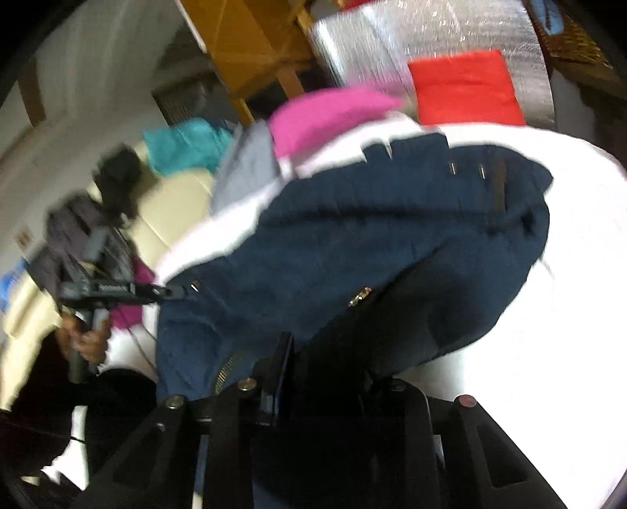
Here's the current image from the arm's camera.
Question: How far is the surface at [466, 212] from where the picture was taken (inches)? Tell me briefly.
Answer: From the viewpoint of this photo, the surface at [466, 212] is 8 in away.

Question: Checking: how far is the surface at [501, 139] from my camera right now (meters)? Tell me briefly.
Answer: Seen from the camera, the surface at [501, 139] lies at a depth of 0.34 m.

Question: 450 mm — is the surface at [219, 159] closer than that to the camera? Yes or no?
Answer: no

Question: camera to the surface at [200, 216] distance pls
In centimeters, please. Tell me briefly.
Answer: Along the camera's viewing axis, the surface at [200, 216] is 78 cm out.

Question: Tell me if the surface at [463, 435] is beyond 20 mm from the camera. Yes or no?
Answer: yes

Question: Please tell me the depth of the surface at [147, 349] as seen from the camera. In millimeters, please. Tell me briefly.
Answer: From the lens, the surface at [147, 349] is about 472 mm away.

